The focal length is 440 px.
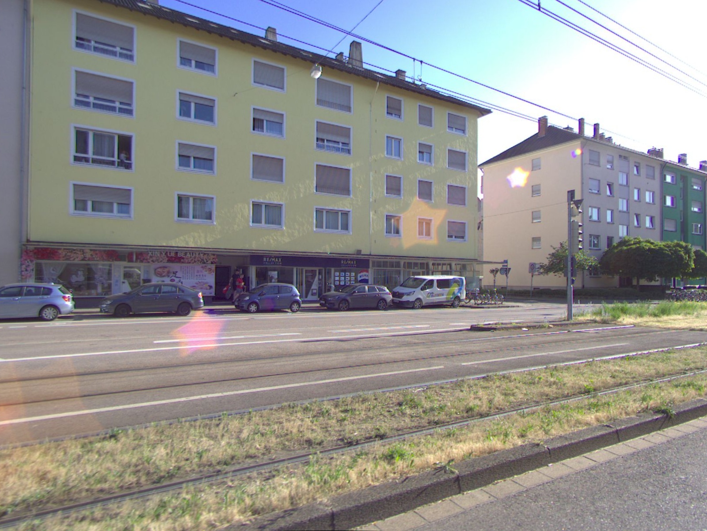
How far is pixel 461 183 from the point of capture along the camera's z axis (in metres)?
36.4

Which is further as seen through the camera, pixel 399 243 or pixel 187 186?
pixel 399 243

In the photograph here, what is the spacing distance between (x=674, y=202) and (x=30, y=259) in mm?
67147

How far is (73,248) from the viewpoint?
21.4 metres

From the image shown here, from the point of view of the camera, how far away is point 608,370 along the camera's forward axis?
7.11 meters

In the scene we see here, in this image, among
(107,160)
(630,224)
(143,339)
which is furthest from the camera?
(630,224)

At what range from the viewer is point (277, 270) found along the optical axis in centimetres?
3188

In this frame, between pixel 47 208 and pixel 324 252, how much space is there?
15716mm

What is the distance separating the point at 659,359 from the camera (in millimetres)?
8215

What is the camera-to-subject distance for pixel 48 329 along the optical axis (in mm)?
13127

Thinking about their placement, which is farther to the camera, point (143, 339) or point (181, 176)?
point (181, 176)

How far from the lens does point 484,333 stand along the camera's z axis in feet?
38.1

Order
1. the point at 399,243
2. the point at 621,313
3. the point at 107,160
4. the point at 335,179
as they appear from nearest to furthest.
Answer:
the point at 621,313, the point at 107,160, the point at 335,179, the point at 399,243

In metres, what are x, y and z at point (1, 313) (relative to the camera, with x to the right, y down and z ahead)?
(-13.43, 1.76, 15.93)

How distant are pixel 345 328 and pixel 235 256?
57.6 feet

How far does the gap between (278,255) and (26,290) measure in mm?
13504

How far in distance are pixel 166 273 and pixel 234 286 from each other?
3.74 m

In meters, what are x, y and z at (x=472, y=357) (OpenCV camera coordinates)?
(2.21, 1.64, 8.21)

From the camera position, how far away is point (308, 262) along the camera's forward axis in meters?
28.3

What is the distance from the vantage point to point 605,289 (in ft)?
133

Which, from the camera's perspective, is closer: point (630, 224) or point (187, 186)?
point (187, 186)

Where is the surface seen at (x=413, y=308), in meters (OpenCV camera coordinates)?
(3.40, 2.35, 25.12)

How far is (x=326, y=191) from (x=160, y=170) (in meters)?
10.6
